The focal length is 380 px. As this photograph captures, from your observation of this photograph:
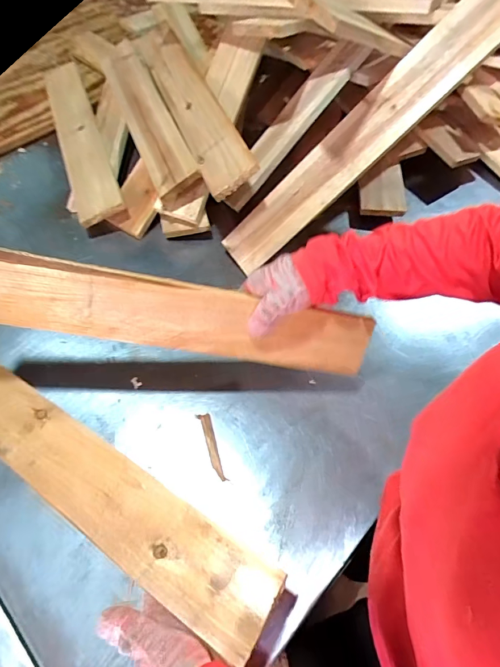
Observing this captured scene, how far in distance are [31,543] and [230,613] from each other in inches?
10.00

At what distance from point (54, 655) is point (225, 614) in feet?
0.681

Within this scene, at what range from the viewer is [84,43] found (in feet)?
3.077

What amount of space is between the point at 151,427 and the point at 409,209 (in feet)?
1.984

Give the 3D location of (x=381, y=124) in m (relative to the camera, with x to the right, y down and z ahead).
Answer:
(0.181, -0.288, 0.523)

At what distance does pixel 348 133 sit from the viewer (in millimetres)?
540

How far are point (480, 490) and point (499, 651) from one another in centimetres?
6.0

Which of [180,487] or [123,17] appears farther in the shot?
[123,17]

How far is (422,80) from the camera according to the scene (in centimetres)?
50.2

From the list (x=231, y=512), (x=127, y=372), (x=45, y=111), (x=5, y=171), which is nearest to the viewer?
(x=231, y=512)

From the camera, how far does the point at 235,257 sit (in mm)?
631

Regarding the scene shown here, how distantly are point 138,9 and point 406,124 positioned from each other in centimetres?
95.7

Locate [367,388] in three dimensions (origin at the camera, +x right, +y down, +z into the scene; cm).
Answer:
(16.7, 7.8, 54.1)

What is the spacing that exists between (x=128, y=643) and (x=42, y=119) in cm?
94.6

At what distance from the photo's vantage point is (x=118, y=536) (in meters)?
0.362

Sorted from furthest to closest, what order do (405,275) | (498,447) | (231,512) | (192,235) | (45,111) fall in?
(45,111), (192,235), (231,512), (405,275), (498,447)

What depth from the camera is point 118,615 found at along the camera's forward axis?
30.0cm

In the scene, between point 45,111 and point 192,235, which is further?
point 45,111

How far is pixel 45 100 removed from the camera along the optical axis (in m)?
0.844

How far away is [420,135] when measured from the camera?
718 mm

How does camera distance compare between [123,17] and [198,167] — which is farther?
[123,17]

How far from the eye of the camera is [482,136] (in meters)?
0.785

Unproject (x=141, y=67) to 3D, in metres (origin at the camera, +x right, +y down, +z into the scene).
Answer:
(-0.225, -0.553, 0.789)
